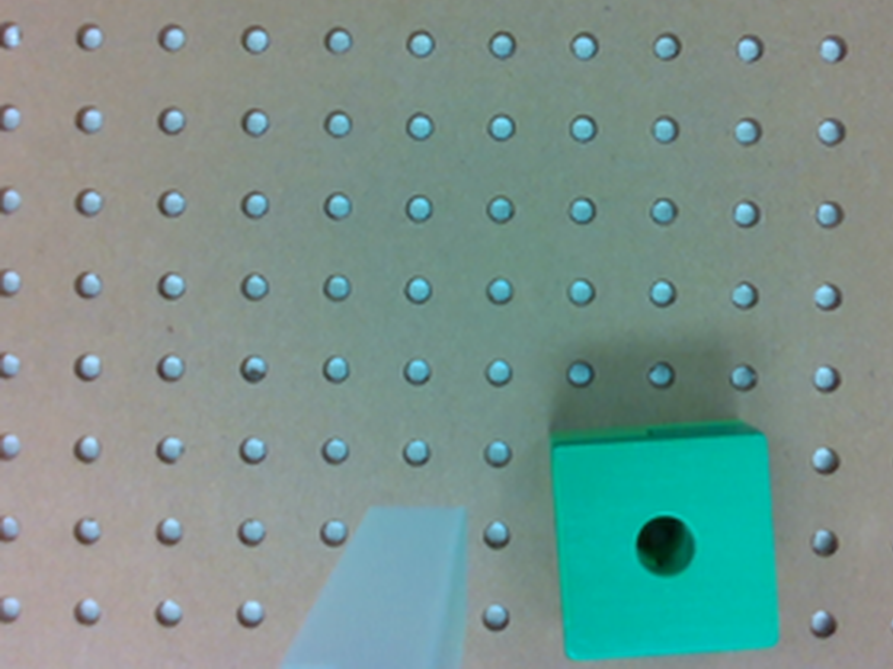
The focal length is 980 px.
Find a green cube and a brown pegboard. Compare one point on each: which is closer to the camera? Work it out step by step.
Green cube: at (664, 507), depth: about 35.1 cm
Brown pegboard: at (708, 4), depth: about 38.7 cm
Depths: 35.1 < 38.7
Closer: green cube
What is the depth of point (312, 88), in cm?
38.5
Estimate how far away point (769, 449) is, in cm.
38.9
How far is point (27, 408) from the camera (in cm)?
38.6
